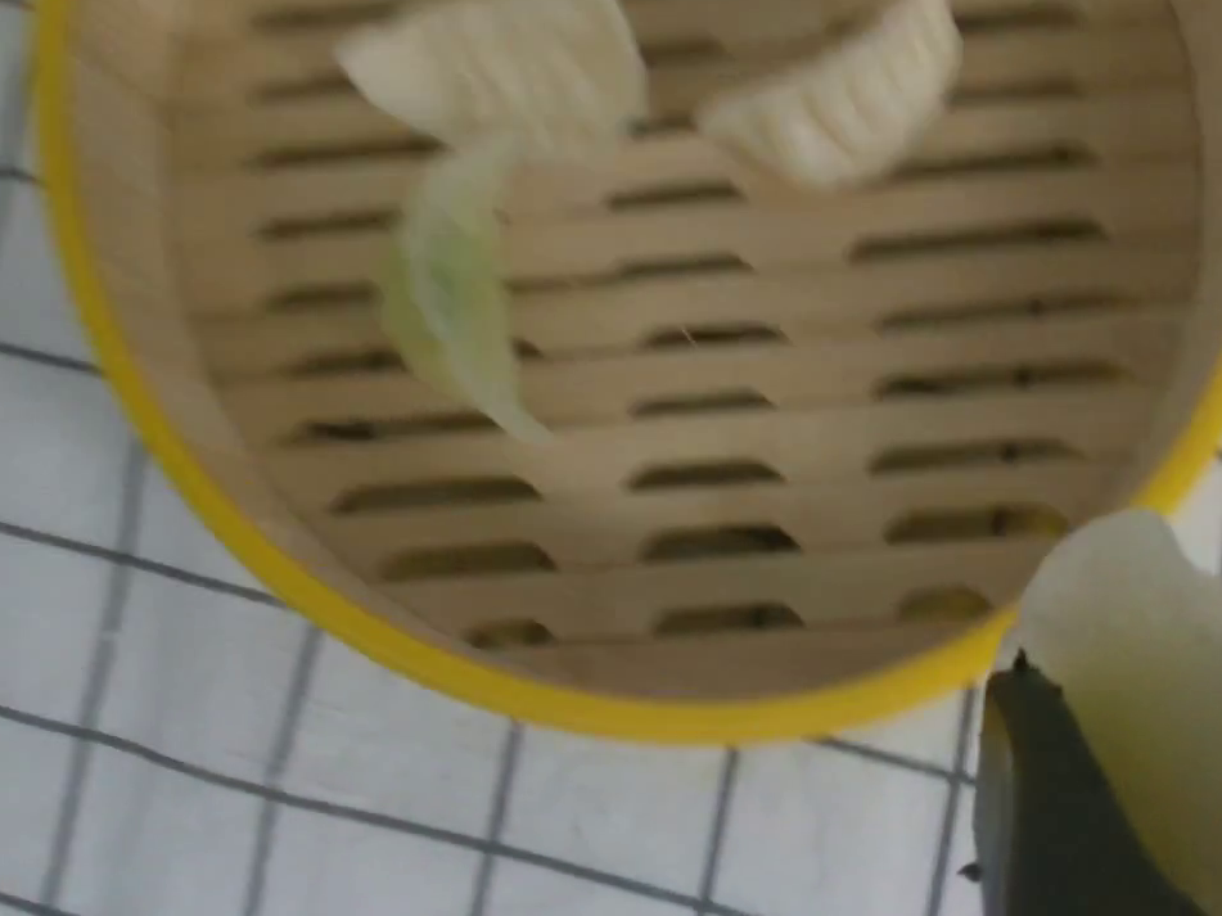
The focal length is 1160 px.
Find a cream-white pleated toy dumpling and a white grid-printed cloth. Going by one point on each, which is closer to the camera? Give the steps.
Cream-white pleated toy dumpling: pixel (826, 121), depth ≈ 22.3 cm
White grid-printed cloth: pixel (152, 757), depth ≈ 25.3 cm
Comparison: 22.3 < 25.3
Closer: cream-white pleated toy dumpling
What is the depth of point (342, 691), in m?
0.254
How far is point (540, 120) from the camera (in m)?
0.230
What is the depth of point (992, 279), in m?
0.222
